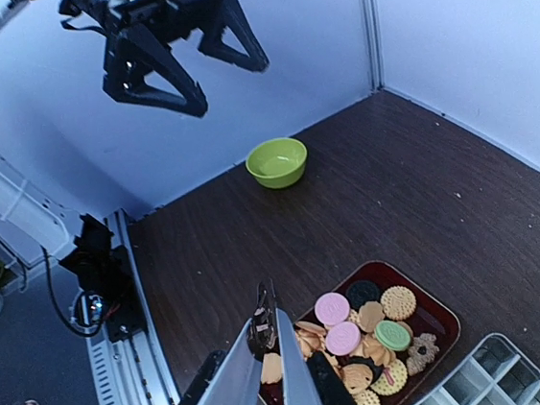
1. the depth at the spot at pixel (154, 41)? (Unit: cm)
Around 18.9 cm
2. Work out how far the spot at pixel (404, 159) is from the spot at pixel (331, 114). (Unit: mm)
Around 288 mm
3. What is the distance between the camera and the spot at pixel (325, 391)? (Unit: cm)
Around 6.9 cm
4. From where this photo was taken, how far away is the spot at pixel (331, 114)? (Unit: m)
Around 0.810 m
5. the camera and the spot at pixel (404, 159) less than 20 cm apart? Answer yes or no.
No
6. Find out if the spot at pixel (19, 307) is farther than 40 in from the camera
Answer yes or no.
No
